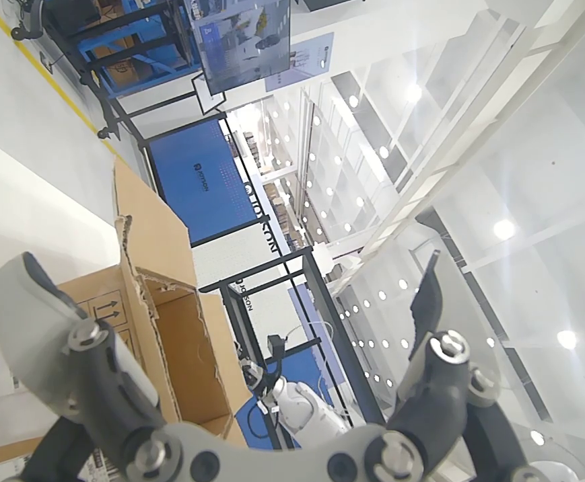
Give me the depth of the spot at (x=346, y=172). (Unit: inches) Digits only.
238.6
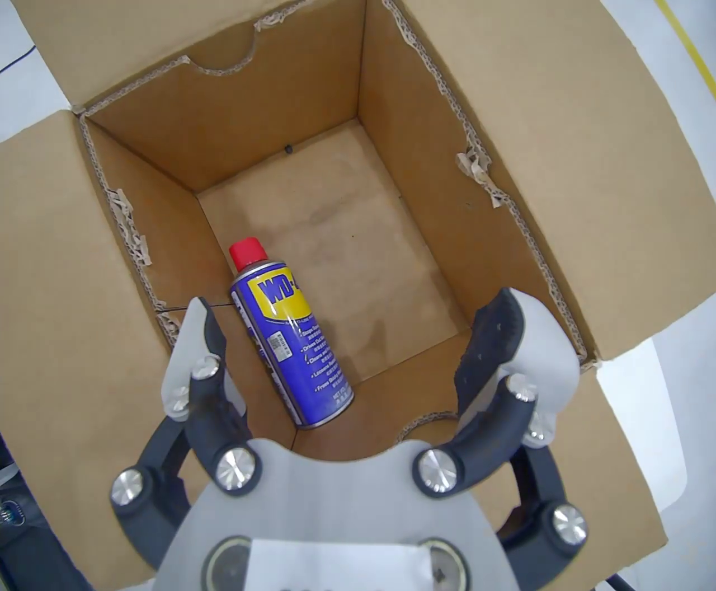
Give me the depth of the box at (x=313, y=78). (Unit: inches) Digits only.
9.3
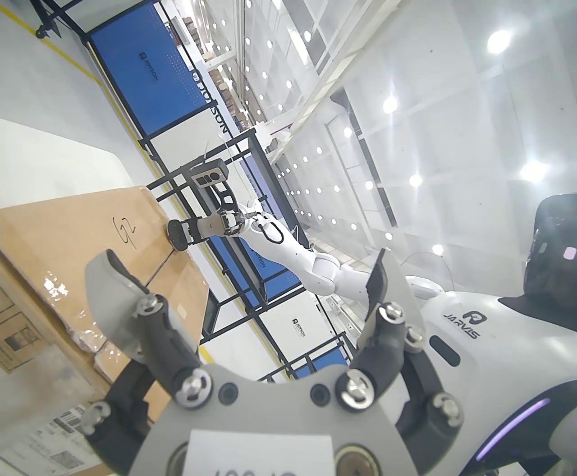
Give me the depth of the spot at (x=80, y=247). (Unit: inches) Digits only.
7.3
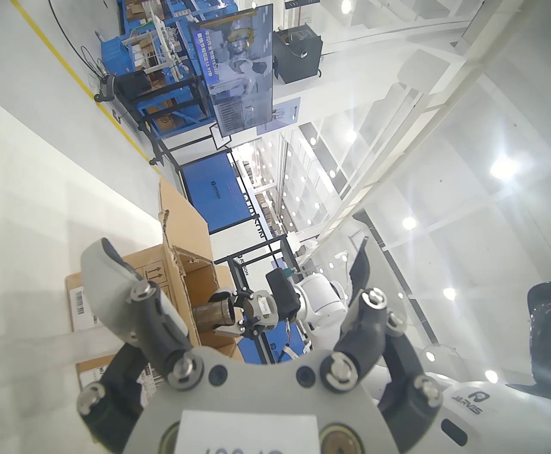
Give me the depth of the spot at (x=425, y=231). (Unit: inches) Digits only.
180.7
